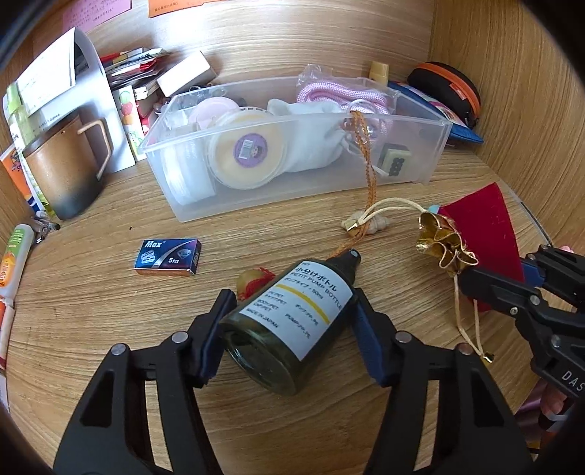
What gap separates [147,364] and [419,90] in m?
0.491

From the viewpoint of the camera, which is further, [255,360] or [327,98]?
[327,98]

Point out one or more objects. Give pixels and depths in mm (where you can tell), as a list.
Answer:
- dark green pump bottle [292, 314]: 74 mm
- shell charm [372, 227]: 156 mm
- small blue box [169, 255]: 139 mm
- clear plastic bin [421, 171]
- brown mug [61, 171]

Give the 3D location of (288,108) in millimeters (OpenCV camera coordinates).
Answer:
(-4, -120, 187)

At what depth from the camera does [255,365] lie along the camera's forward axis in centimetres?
8.1

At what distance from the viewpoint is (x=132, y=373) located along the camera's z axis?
2.11 inches

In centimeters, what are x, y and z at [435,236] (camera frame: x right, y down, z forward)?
(8.0, 0.0, 10.8)

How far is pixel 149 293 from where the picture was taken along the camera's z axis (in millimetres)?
127

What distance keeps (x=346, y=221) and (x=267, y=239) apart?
5.9cm

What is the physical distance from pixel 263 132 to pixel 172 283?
115 millimetres

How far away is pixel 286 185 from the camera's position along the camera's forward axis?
6.77 inches

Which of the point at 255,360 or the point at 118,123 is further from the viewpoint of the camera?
the point at 118,123

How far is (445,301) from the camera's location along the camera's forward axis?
0.125 meters

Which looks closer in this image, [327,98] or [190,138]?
[190,138]

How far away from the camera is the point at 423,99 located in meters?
0.262

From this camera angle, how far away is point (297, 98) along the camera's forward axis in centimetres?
23.3

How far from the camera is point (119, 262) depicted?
0.464ft

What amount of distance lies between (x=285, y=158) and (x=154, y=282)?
12.7 centimetres
